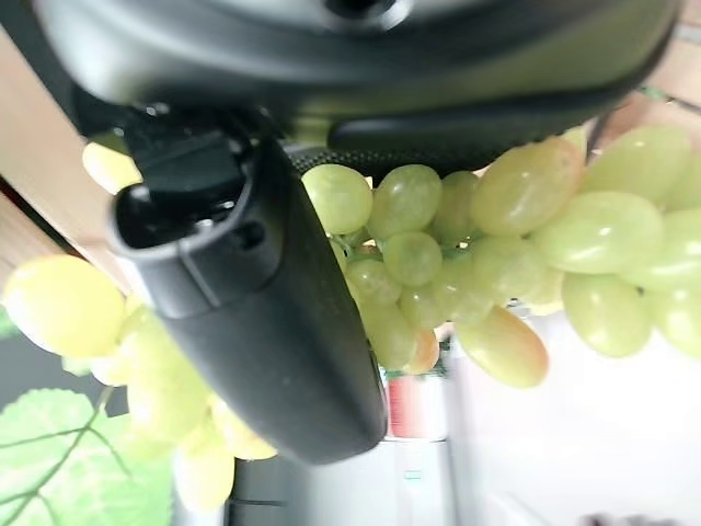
Looking through the camera, the surface at (395,167) is about 114 mm away.
The range from the camera to the surface at (601,216) is 83 mm.
For the surface at (256,86) versus the surface at (55,289), the deeper object is the surface at (55,289).
The estimated distance from the surface at (308,253) to the surface at (55,289) is 79 mm.
From the viewpoint of this photo, the surface at (305,272) is 67 mm away.
